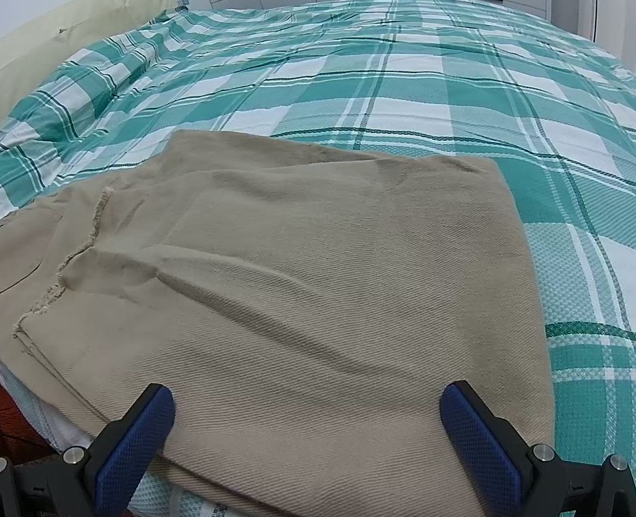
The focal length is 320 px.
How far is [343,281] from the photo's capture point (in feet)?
0.442

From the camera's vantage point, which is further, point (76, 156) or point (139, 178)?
point (76, 156)

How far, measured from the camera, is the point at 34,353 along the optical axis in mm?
136

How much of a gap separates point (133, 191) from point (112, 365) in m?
0.158

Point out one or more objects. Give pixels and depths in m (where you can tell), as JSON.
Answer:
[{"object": "bedspread", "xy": [584, 110]}, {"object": "tan pants", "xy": [280, 301], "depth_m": 0.132}, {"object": "cream headboard", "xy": [6, 79]}]

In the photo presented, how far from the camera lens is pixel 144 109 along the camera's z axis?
1.632ft

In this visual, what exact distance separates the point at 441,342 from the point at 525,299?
0.041 m

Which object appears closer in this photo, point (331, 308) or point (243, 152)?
point (331, 308)

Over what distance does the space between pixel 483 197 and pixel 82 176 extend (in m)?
0.514

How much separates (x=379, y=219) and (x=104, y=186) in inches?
11.66

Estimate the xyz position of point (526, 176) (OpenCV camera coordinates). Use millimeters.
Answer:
(153, -65, 192)

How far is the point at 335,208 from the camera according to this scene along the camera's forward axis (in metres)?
0.163

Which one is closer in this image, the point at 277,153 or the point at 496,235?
the point at 496,235

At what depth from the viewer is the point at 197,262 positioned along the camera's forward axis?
0.152 m

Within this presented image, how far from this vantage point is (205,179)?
20.8cm

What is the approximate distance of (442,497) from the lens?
69 millimetres

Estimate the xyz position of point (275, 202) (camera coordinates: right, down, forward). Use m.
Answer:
(-0.023, -0.031, 0.175)

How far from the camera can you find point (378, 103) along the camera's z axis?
0.296 metres
